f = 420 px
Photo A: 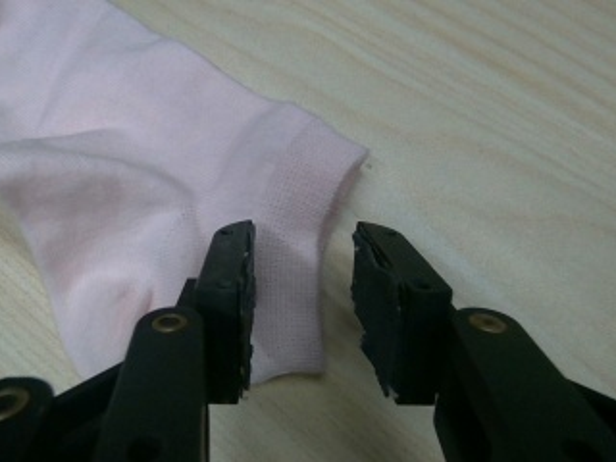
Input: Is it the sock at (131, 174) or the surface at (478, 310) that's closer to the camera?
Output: The surface at (478, 310)
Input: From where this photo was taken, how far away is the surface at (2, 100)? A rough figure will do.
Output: 126 millimeters
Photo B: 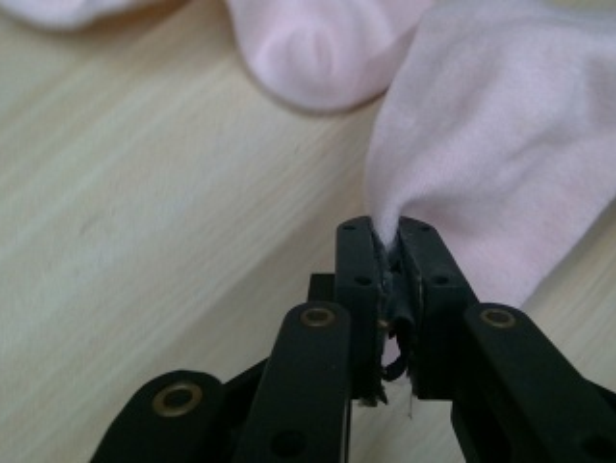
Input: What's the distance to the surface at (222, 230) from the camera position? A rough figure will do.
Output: 138 millimeters
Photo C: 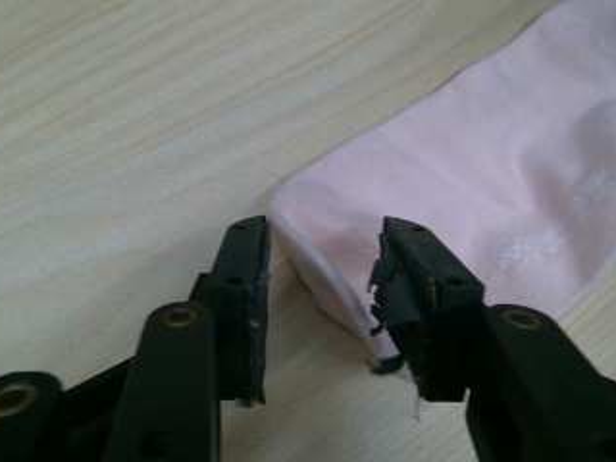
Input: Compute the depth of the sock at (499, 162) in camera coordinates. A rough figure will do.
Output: 145 millimeters
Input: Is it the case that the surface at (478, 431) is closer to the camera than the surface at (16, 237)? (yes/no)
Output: Yes
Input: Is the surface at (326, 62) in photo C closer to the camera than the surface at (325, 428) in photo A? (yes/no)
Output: No
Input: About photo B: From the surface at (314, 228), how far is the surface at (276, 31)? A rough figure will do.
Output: 76 millimeters
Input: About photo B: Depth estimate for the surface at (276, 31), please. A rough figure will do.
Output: 156 millimeters
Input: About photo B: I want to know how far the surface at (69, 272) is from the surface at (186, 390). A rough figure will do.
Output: 90 millimeters
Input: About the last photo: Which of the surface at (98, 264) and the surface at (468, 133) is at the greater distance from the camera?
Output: The surface at (468, 133)
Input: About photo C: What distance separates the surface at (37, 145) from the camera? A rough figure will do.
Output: 126 millimeters
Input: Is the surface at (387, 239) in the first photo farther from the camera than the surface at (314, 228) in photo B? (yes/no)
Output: No
